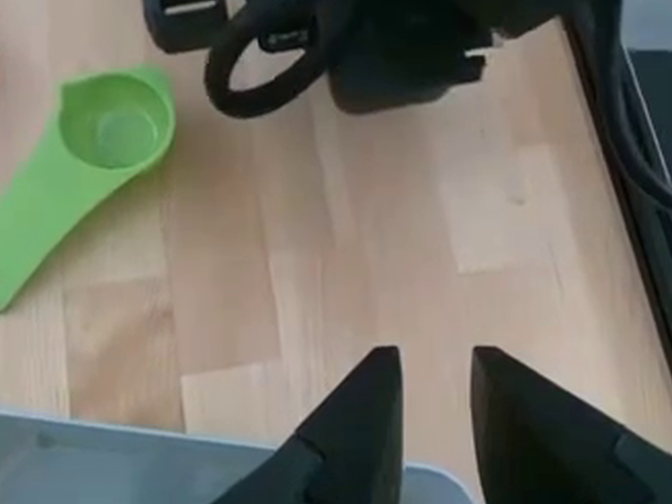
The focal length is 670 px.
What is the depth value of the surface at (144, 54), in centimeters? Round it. 35 cm
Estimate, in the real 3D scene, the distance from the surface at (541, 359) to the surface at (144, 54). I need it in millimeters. 255 mm
